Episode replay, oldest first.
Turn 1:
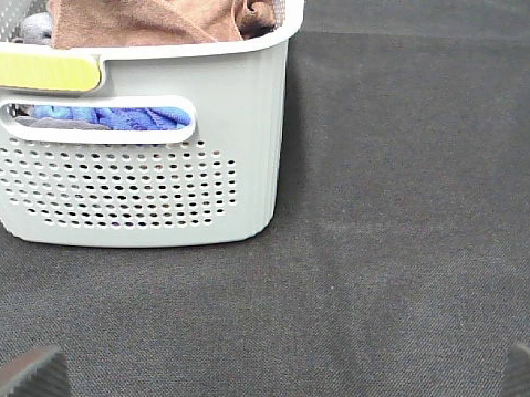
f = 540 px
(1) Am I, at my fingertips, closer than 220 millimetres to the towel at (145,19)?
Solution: no
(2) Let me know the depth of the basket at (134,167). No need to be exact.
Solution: 386 millimetres
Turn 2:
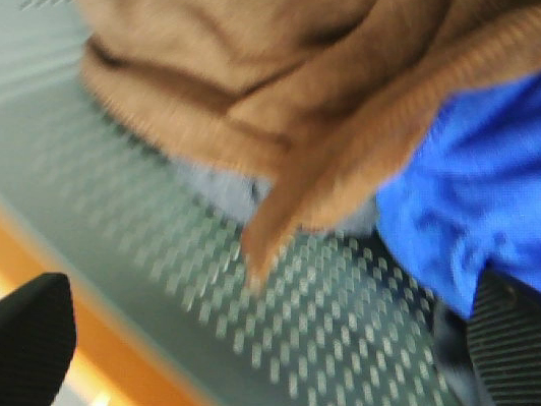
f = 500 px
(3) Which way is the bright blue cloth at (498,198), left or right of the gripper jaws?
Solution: right
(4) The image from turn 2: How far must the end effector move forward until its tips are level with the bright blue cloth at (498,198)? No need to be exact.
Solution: 91 millimetres
